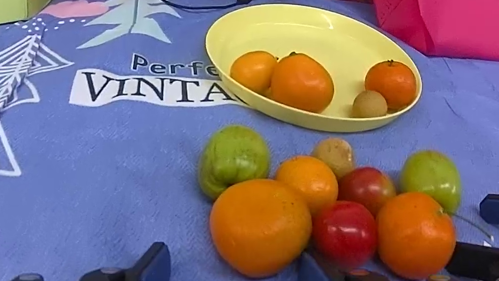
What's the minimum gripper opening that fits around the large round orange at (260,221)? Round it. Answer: 0.04 metres
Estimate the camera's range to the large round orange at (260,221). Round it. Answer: 0.15 metres
